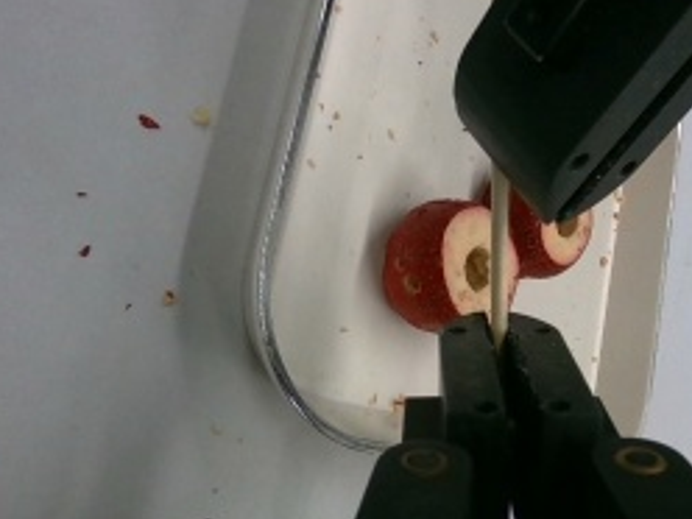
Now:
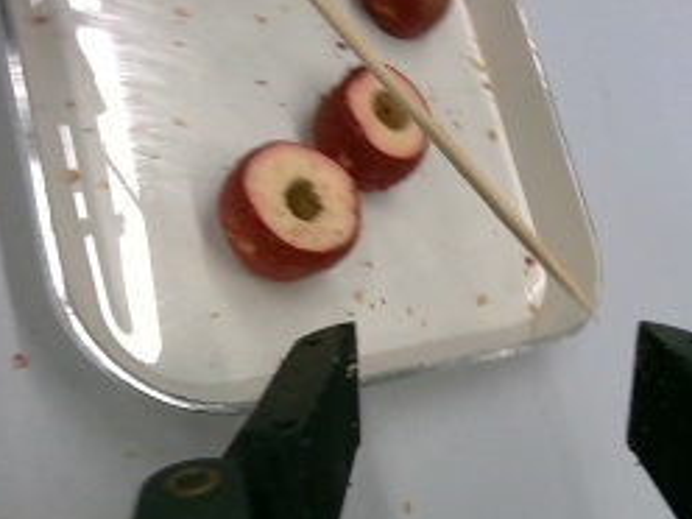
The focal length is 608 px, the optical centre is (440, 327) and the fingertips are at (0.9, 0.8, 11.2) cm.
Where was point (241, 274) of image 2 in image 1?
[384, 306]
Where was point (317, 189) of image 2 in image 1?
[490, 263]
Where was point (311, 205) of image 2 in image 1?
[475, 273]
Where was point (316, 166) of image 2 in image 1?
[499, 242]
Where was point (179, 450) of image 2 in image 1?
[258, 442]
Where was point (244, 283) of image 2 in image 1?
[384, 314]
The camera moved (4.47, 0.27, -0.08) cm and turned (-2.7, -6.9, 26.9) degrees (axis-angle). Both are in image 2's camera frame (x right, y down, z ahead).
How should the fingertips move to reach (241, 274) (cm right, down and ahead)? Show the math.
Same point in image 1: (384, 306)
Lens distortion: small
With the camera's turn undone = (384, 306) rotated by (2.7, 6.9, -26.9) degrees = (445, 289)
Parallax in x = 445 - 241 = 204 px
Pixels from centre = 445 - 440 = 5 px
Depth = (focal length × move right - pixels from centre × move ahead) / parallax = (608 × 4.47 - 5 × (-0.08)) / 204 = (2717.76 - (-0.4)) / 204 = 2718.16 / 204 = 13.3 cm
Right of the camera = (x - centre x) × depth / focal length = (241 - 440) × 13.3 / 608 = -4.4 cm
Down from the camera = (y - centre y) × depth / focal length = (274 - 327) × 13.3 / 608 = -1.2 cm
Offset = (right, down, depth) - fingertips = (-4.4, -1.2, 13.3) - (0.9, 0.8, 11.2) = (-5.3, -2.0, 2.1) cm
If I closed now, would that point be between the fingertips? no
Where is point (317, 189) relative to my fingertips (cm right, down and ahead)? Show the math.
Same point in image 1: (490, 263)
Lens distortion: small
With the camera's turn undone = (490, 263) rotated by (2.7, 6.9, -26.9) degrees = (521, 201)
Parallax in x = 521 - 317 = 204 px
Pixels from centre = 521 - 440 = 81 px
Depth = (focal length × move right - pixels from centre × move ahead) / parallax = (608 × 4.47 - 81 × (-0.08)) / 204 = (2717.76 - (-6.48)) / 204 = 2724.24 / 204 = 13.4 cm
Right of the camera = (x - centre x) × depth / focal length = (317 - 440) × 13.4 / 608 = -2.7 cm
Down from the camera = (y - centre y) × depth / focal length = (189 - 327) × 13.4 / 608 = -3.0 cm
Offset = (right, down, depth) - fingertips = (-2.7, -3.0, 13.4) - (0.9, 0.8, 11.2) = (-3.6, -3.8, 2.2) cm
If I closed now, would that point be between the fingertips? no
